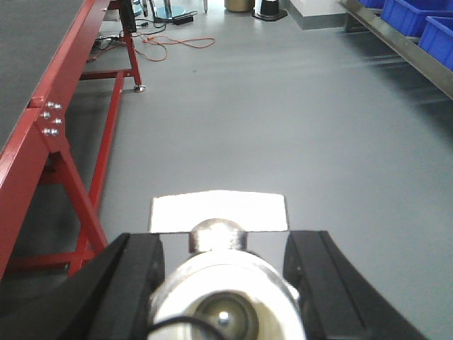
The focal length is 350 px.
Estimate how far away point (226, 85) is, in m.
2.15
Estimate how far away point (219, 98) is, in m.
2.06
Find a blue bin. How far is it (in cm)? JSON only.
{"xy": [436, 42], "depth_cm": 170.7}
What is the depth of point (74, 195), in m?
1.01
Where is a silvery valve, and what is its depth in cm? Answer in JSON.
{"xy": [225, 287], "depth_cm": 10.3}
